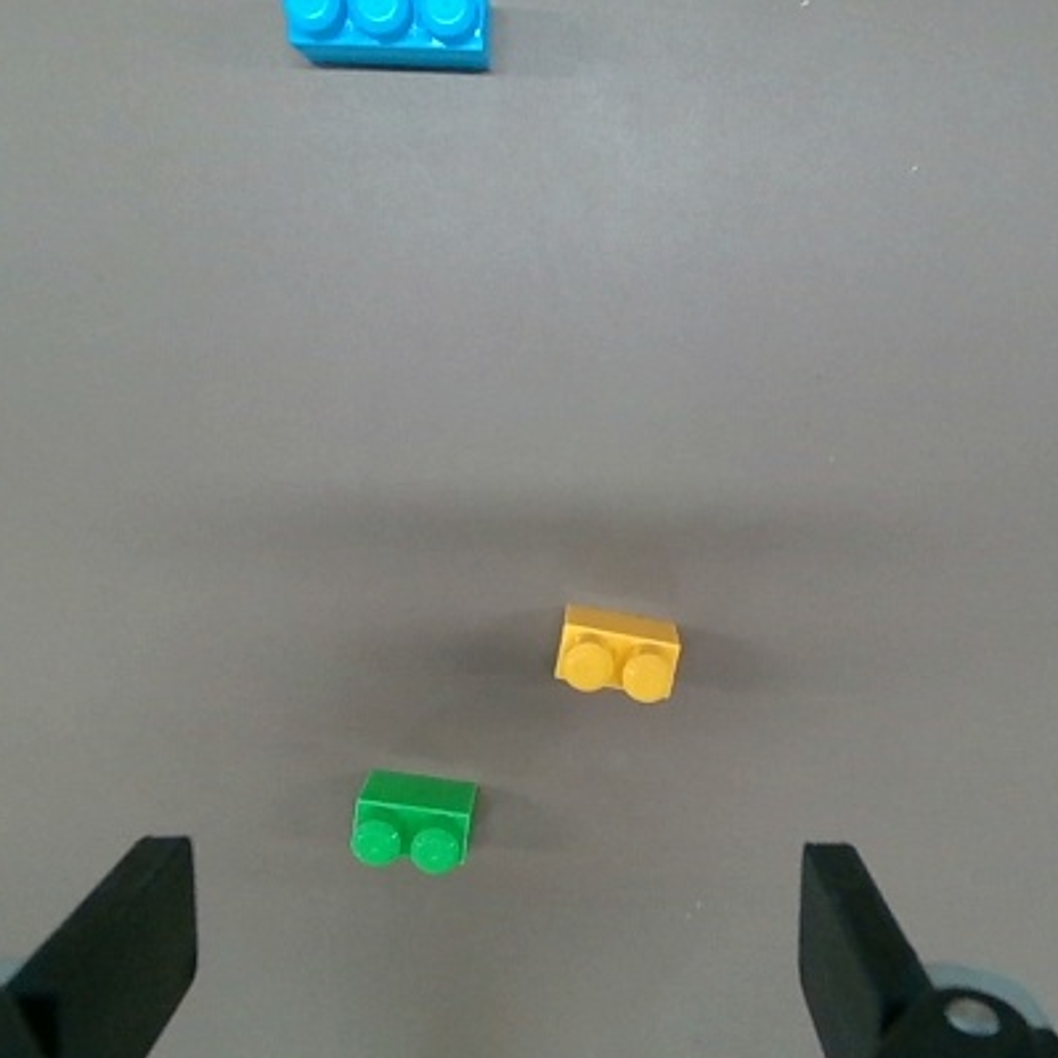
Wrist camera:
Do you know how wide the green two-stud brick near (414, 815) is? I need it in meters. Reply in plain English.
The estimated width of the green two-stud brick near (414, 815) is 0.063 meters.
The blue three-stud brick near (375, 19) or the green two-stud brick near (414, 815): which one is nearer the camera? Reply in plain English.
For the blue three-stud brick near (375, 19) versus the green two-stud brick near (414, 815), closer to the camera is the blue three-stud brick.
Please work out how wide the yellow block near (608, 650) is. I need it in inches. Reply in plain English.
In reality, the yellow block near (608, 650) is 1.6 inches wide.
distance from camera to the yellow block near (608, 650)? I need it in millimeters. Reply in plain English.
The z-distance from the camera to the yellow block near (608, 650) is 537 millimeters.
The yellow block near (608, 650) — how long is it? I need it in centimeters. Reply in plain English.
Physically, the yellow block near (608, 650) is about 6.2 centimeters in length.
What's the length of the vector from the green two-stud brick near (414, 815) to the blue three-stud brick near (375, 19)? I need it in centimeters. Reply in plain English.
The real-world distance between the green two-stud brick near (414, 815) and the blue three-stud brick near (375, 19) is approximately 40.4 centimeters.
